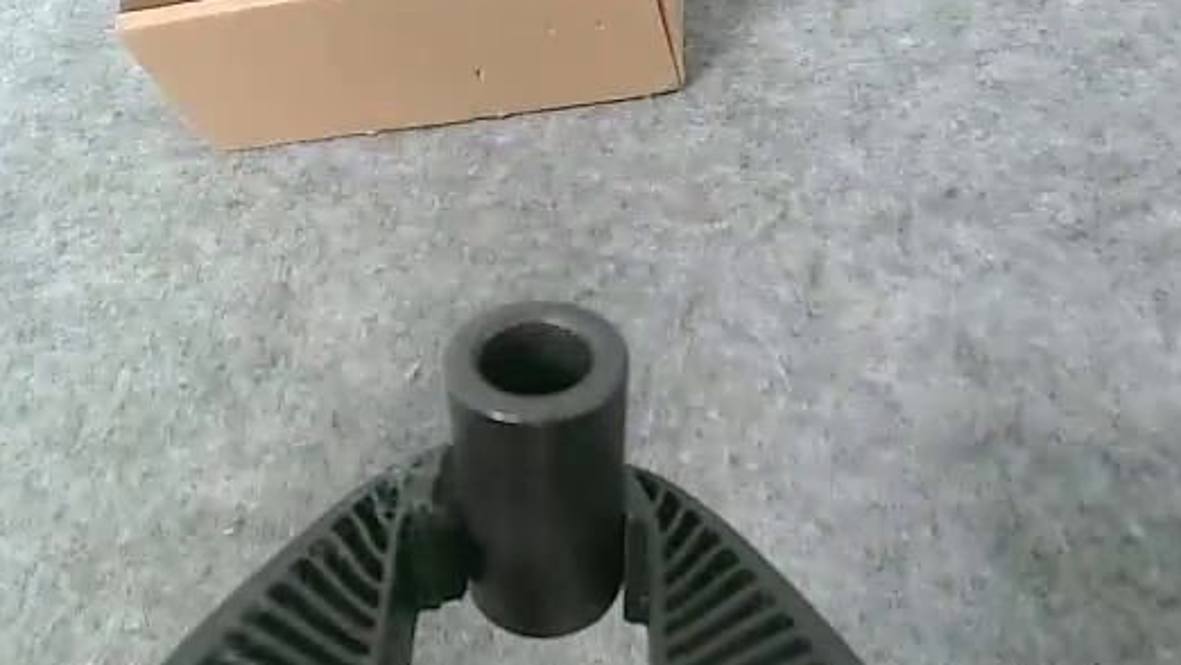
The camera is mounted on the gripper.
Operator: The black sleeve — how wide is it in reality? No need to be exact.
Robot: 2 centimeters.
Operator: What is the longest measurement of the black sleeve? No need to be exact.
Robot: 4 centimeters.
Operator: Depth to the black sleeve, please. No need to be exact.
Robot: 11 centimeters.
